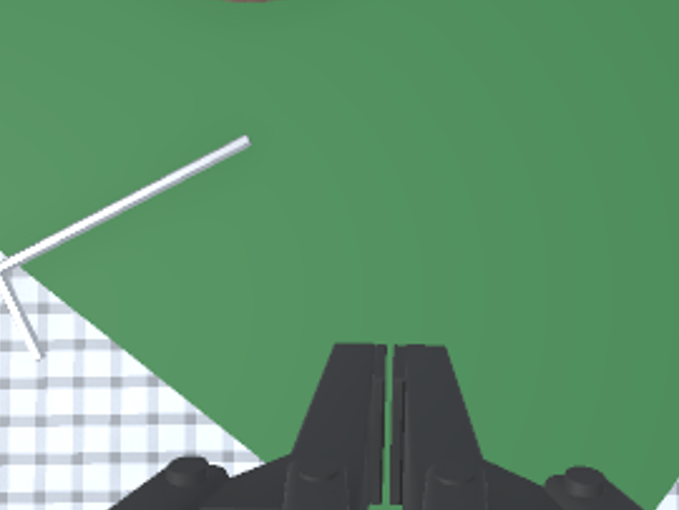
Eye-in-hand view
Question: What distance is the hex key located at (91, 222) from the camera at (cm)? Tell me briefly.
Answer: Around 23.1 cm.

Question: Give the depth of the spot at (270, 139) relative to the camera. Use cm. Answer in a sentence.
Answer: That's 23.0 cm.

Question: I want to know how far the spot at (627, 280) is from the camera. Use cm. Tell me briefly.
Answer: Maybe 22.1 cm.

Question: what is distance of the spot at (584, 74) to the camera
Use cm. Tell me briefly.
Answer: Around 22.3 cm.

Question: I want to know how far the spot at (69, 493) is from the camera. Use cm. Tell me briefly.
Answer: Roughly 23.6 cm.

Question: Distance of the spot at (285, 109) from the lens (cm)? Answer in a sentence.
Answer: It's about 23.0 cm away.

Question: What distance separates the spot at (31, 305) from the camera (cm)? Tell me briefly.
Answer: 23.7 cm.

